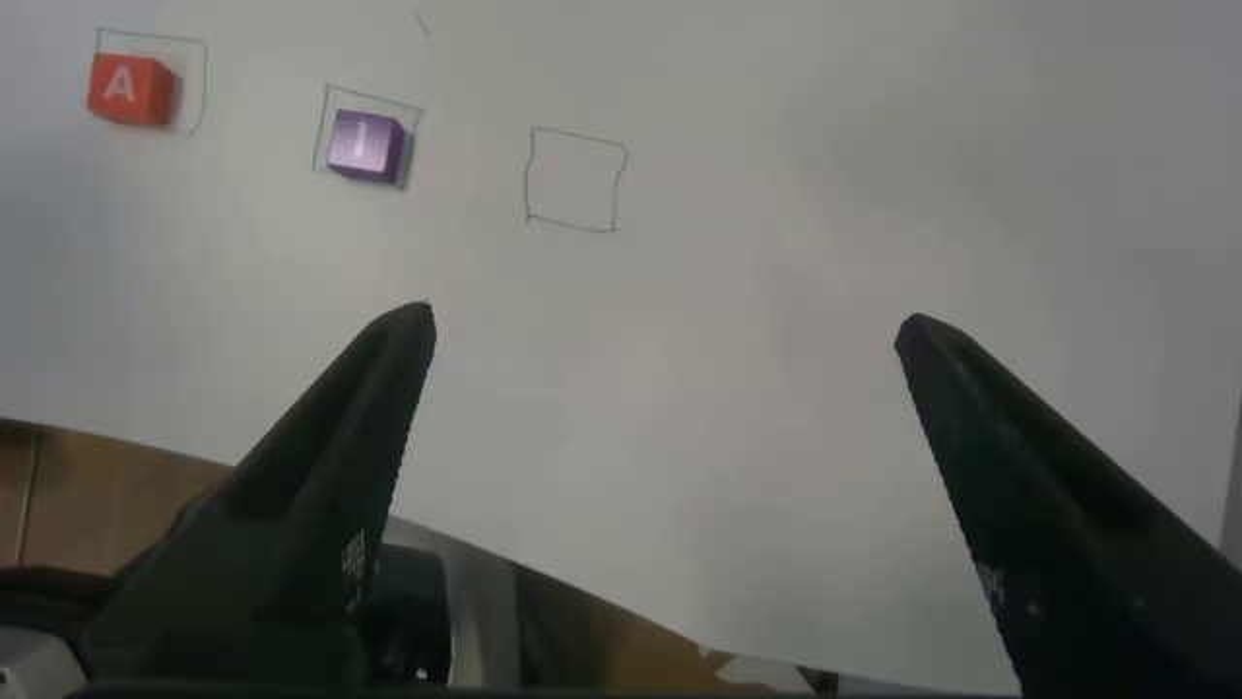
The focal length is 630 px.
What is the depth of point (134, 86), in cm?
31.0
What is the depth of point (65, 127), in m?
0.324
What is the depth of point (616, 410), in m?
0.324
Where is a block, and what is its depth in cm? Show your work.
Location: (130, 78)
Endpoints: (127, 124), (135, 56)
Size in pixels = sqrt((135 - 127)^2 + (124 - 56)^2) = 68 px
Actual size: about 3.3 cm
Depth = focal length * actual size / size in pixels = 630 * 3.3 / 68 = 30.6 cm
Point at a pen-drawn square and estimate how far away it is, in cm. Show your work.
Location: (575, 166)
Endpoints: (526, 173), (616, 187)
Size in pixels = sqrt((616 - 526)^2 + (187 - 173)^2) = 91 px
Actual size: about 4.7 cm
Depth = focal length * actual size / size in pixels = 630 * 4.7 / 91 = 32.5 cm
